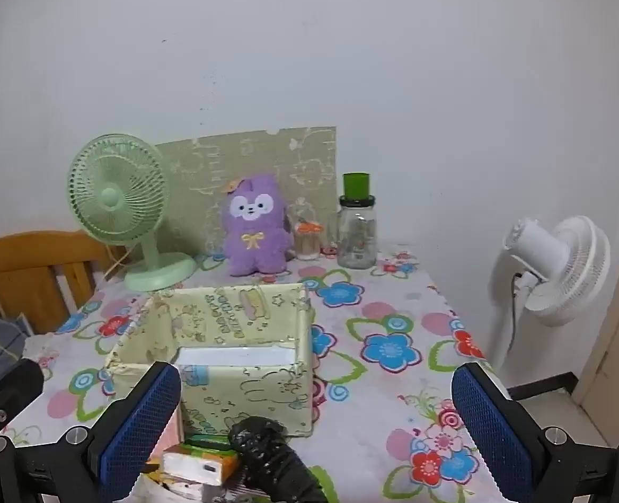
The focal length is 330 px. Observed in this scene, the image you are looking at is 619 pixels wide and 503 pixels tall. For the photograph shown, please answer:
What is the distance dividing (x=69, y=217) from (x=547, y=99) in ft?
4.488

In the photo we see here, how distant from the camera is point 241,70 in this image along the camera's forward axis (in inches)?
25.39

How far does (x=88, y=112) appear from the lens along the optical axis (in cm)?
64.8

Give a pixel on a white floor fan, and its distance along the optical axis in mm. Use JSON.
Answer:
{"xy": [557, 270], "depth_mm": 604}

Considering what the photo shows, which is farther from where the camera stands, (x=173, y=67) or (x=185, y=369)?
(x=173, y=67)

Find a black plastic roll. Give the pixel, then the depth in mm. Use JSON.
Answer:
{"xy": [279, 460], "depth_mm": 237}

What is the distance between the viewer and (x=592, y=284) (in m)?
0.504

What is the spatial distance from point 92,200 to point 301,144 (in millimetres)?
457

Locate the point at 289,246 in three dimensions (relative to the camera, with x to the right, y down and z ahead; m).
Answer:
(-0.042, -0.010, 0.680)

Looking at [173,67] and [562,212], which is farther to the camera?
[562,212]

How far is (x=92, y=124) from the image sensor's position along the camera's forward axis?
0.661 meters

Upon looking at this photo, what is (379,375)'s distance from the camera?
369 millimetres

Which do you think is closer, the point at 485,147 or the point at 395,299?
the point at 395,299

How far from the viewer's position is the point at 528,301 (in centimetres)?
67.1

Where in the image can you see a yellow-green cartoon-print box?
(218,360)

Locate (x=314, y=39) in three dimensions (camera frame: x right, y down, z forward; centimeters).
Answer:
(0.8, -47.7, 62.2)

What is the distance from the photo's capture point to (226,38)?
613 mm

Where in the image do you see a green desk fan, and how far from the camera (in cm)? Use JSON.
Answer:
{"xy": [123, 211], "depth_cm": 52.2}

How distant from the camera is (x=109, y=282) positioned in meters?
0.670

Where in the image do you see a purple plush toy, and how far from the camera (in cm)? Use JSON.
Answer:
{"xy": [256, 227], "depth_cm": 64.9}

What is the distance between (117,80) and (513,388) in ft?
5.463

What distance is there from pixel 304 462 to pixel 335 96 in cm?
68.6
